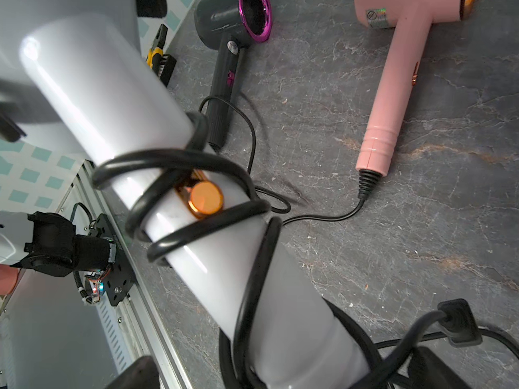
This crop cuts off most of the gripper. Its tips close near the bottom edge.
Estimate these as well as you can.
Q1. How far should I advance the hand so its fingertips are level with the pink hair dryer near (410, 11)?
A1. About 0.276m along the axis.

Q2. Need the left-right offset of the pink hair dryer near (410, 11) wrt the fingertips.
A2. Close to 0.133m right.

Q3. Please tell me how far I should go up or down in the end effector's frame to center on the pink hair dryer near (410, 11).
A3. The gripper should go 0.148m up.

